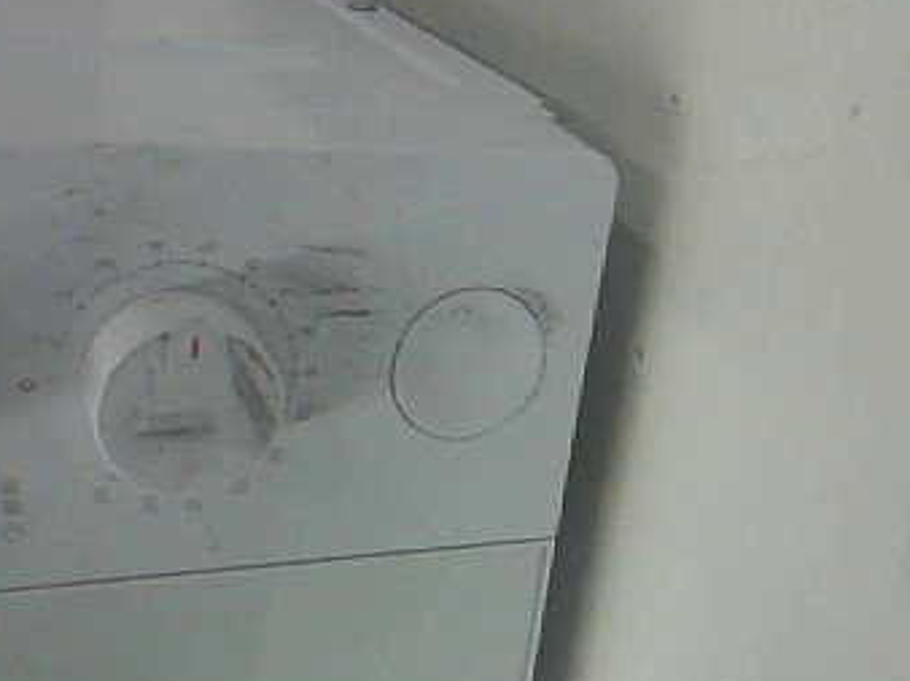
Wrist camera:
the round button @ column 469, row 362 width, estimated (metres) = 0.035
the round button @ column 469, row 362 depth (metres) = 0.288
